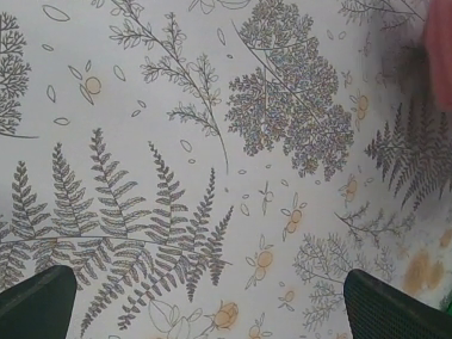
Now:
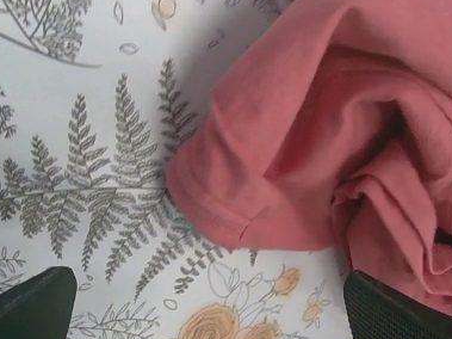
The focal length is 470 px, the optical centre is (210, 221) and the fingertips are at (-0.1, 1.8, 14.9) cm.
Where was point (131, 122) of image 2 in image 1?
[68, 181]
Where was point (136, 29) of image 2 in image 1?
[67, 105]
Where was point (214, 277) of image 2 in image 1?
[154, 314]
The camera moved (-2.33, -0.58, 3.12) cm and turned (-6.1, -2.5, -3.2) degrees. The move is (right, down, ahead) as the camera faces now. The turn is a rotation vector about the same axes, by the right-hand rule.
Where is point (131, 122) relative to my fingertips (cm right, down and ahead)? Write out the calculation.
Match in image 1: (68, 181)
Lens distortion: small
Corrected for the turn = (68, 181) rotated by (6.1, 2.5, 3.2) degrees = (92, 123)
Shift in x = 92 − 131 = -39 px
Pixels from centre = 92 − 210 = -118 px
Depth = (focal length × move right − pixels from centre × move ahead) ÷ shift = (470 × (-2.33) − (-118) × 3.12) ÷ (-39) = (-1095.1 − (-368.16)) ÷ (-39) = -726.94 ÷ (-39) = 18.6 cm
Right of the camera = (x − centre x) × depth ÷ focal length = (131 − 210) × 18.6 ÷ 470 = -3.1 cm
Down from the camera = (y − centre y) × depth ÷ focal length = (122 − 221) × 18.6 ÷ 470 = -3.9 cm
Offset = (right, down, depth) − fingertips = (-3.1, -3.9, 18.6) − (-0.1, 1.8, 14.9) = (-3.0, -5.7, 3.7) cm
Between the fingers? no
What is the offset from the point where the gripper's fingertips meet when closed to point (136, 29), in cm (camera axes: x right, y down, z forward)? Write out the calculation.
Match in image 1: (67, 105)
Lens distortion: small
Corrected for the turn = (67, 105) rotated by (6.1, 2.5, 3.2) degrees = (93, 45)
Shift in x = 93 − 136 = -43 px
Pixels from centre = 93 − 210 = -117 px
Depth = (focal length × move right − pixels from centre × move ahead) ÷ shift = (470 × (-2.33) − (-117) × 3.12) ÷ (-43) = (-1095.1 − (-365.04)) ÷ (-43) = -730.06 ÷ (-43) = 17.0 cm
Right of the camera = (x − centre x) × depth ÷ focal length = (136 − 210) × 17.0 ÷ 470 = -2.7 cm
Down from the camera = (y − centre y) × depth ÷ focal length = (29 − 221) × 17.0 ÷ 470 = -6.9 cm
Offset = (right, down, depth) − fingertips = (-2.7, -6.9, 17.0) − (-0.1, 1.8, 14.9) = (-2.6, -8.7, 2.1) cm
Between the fingers? no
